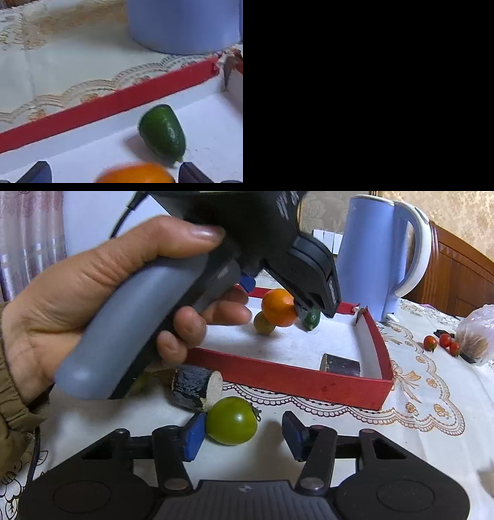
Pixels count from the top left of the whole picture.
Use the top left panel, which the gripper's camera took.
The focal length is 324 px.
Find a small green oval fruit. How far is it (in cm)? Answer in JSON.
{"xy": [162, 134], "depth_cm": 21.9}
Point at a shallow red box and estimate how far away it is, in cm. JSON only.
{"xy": [47, 125], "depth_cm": 24.1}
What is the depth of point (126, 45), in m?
0.376
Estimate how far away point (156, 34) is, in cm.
34.2
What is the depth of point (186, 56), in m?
0.339
